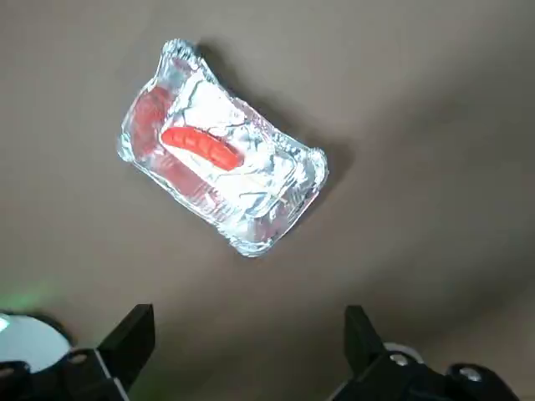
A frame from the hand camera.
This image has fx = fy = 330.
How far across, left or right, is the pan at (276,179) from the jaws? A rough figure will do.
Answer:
13mm to the right.
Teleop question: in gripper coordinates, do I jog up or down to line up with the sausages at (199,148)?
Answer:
It's up.
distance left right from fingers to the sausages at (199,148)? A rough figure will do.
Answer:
Close to 82mm to the left.
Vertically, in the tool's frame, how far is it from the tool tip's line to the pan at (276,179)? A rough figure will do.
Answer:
Offset is 51mm up.
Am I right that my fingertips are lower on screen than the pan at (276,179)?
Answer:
Yes.
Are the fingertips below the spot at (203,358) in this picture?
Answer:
No.
